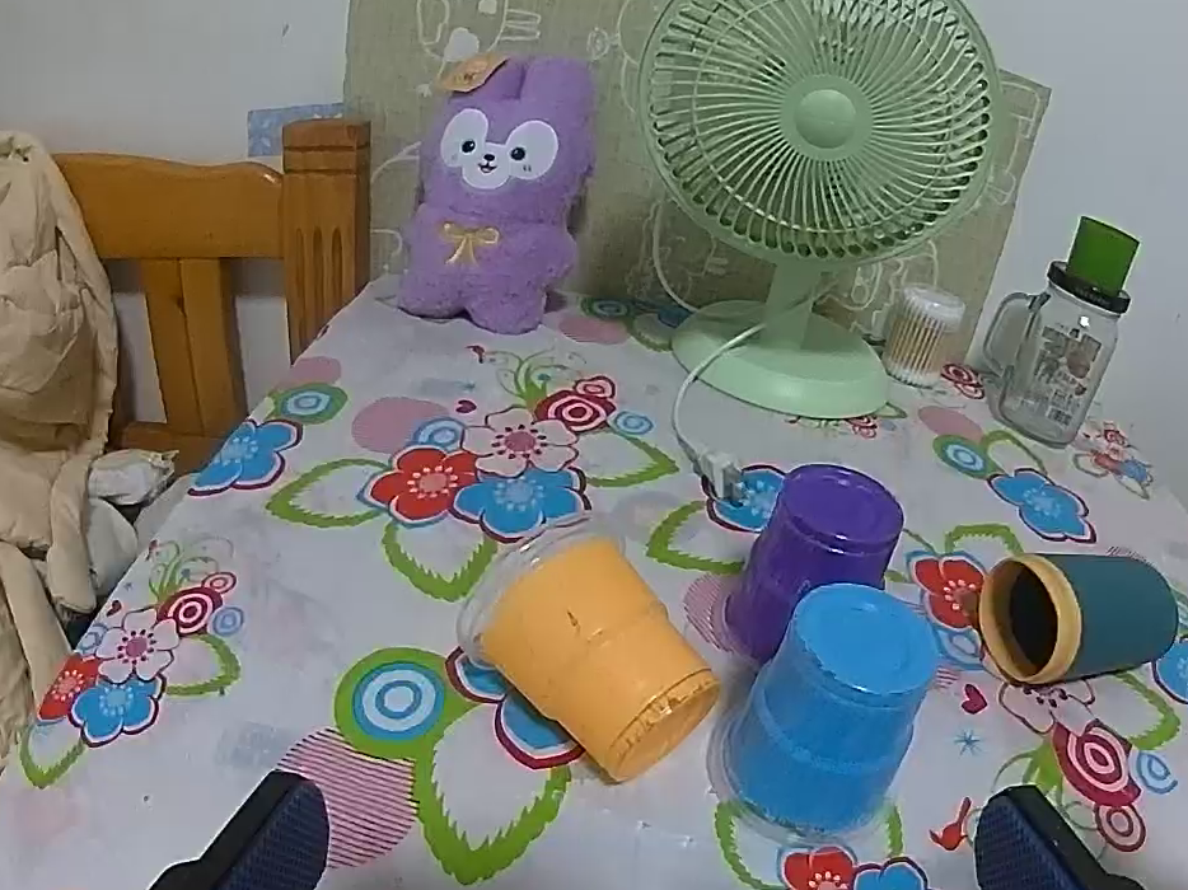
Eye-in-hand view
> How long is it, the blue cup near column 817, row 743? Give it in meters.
0.092 m.
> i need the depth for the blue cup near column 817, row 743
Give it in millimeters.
252 mm.
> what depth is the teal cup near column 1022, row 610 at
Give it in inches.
15.0 in.
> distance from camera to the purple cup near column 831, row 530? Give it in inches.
11.8 in.
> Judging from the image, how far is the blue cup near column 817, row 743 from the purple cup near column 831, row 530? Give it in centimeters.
8.8 cm.
